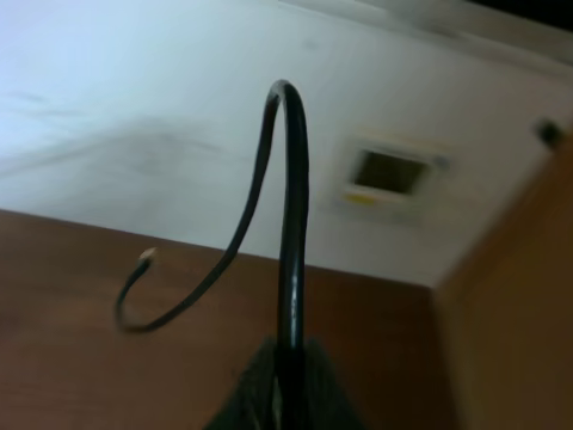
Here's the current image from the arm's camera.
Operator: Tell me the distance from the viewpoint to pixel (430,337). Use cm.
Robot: I'd estimate 57.8 centimeters.
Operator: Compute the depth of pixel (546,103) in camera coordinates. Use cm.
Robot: Looks like 38.5 centimeters.
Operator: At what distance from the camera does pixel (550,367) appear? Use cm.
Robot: Looks like 40.2 centimeters.
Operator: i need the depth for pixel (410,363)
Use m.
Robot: About 0.542 meters from the camera.
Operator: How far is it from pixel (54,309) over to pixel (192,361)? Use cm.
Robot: I get 18.3 centimeters.
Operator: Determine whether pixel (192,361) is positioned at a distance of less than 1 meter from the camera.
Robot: Yes.
